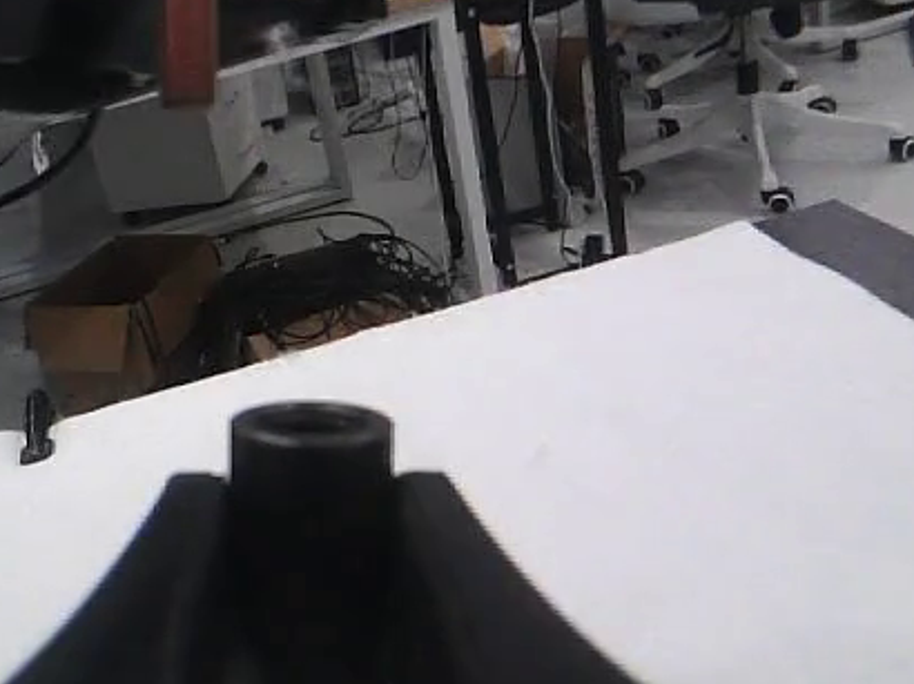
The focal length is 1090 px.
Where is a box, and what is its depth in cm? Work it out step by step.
Location: (105, 328)
Opposite edges: (38, 353), (214, 283)
Apparent size = sqrt((214 - 38)^2 + (353 - 283)^2) = 189 px
Physical size: about 36.5 cm
Distance from the camera = focal length * physical size / apparent size = 1090 * 36.5 / 189 = 210.5 cm
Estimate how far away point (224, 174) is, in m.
3.015
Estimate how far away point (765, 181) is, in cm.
233.4
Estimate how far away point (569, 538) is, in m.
0.522
